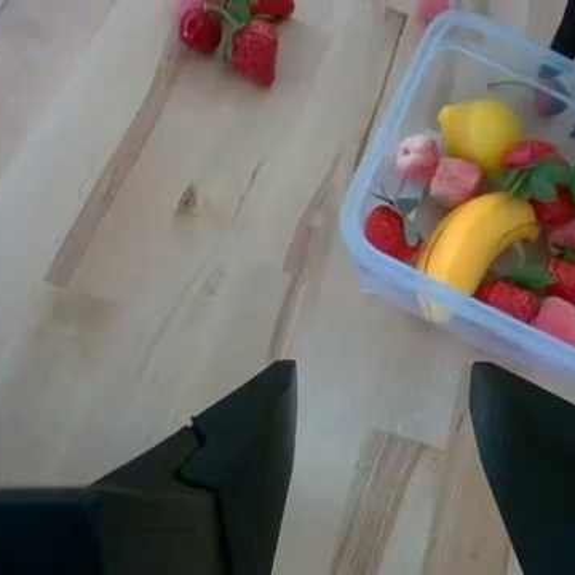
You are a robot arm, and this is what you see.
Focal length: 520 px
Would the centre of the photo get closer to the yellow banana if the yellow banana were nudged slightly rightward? no
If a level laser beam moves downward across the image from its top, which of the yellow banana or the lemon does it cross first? the lemon
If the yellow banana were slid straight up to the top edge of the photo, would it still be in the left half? no
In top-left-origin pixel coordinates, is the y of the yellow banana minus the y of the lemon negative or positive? positive
